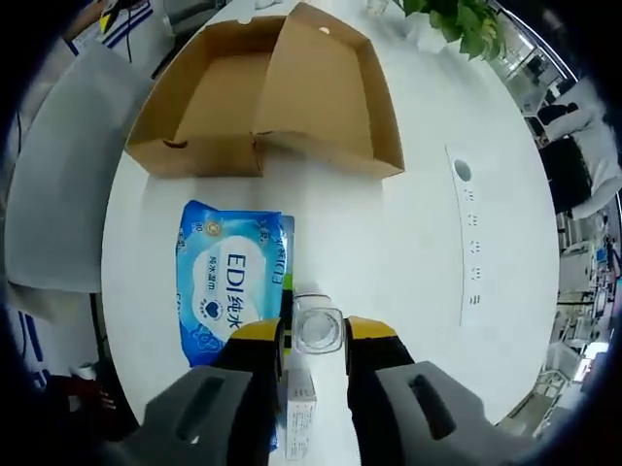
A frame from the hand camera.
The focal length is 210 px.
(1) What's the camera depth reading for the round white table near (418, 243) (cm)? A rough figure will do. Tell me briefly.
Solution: The depth is 24 cm.
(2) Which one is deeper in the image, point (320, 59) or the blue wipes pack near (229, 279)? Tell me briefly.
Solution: Point (320, 59), it's more distant.
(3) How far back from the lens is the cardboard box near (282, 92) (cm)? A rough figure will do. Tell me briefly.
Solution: The camera is 17 cm from the cardboard box near (282, 92).
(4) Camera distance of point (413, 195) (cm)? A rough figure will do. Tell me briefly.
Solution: That's 25 cm.
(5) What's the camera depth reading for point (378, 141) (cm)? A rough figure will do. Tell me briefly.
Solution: Approximately 23 cm.
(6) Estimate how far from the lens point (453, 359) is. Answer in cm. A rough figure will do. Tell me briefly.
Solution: Around 21 cm.
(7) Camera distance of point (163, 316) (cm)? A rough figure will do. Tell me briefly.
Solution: Its depth is about 20 cm.
